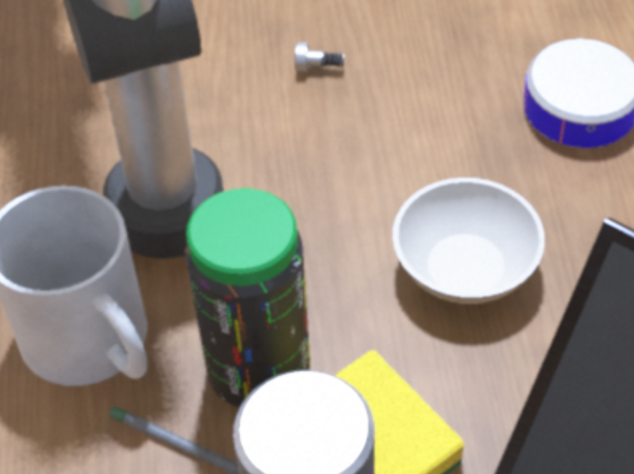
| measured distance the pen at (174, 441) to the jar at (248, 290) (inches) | 5.3 |
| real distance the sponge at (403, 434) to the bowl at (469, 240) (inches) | 6.8 |
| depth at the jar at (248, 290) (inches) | 28.9 |
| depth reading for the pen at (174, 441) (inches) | 32.1 |
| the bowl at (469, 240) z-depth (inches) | 35.7 |
